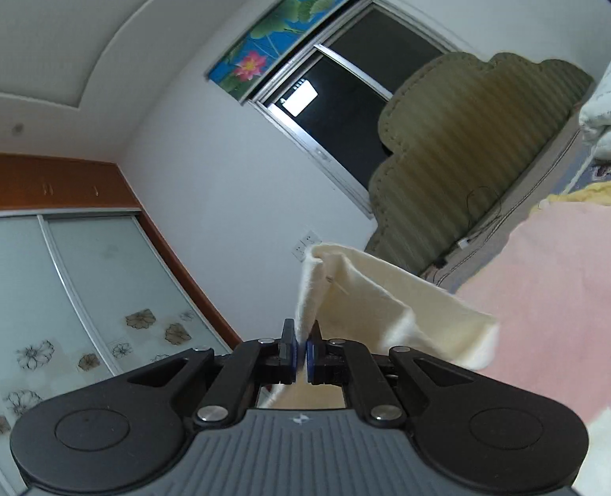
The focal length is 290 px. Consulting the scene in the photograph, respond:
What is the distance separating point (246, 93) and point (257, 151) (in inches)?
17.46

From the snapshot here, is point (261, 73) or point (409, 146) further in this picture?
point (261, 73)

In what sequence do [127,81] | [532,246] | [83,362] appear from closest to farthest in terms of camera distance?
[532,246] → [83,362] → [127,81]

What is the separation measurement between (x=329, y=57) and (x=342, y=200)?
3.156 feet

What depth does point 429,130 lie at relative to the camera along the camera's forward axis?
4.573ft

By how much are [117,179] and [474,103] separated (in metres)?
2.65

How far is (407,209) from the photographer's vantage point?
148.3cm

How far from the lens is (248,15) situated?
169.6 cm

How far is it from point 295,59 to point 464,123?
113.6cm

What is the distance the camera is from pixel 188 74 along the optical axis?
1930 millimetres

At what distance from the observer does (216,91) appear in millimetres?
1860

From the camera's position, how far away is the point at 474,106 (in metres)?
1.28

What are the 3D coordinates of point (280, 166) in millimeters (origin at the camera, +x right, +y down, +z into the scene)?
(-153, -503, 1762)

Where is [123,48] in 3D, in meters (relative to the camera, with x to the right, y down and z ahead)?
(-1.224, -1.372, 1.369)

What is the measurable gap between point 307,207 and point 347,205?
9.44 inches

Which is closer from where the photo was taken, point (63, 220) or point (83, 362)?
point (83, 362)

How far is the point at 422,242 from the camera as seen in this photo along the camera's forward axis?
1467 mm

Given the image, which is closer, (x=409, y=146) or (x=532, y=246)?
(x=532, y=246)

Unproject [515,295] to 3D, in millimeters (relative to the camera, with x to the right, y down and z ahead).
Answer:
(408, 89, 462)

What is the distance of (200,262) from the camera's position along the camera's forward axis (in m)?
2.02

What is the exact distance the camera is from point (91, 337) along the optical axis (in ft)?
3.67

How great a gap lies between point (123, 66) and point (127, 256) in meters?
1.38

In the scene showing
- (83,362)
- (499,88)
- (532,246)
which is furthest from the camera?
(499,88)
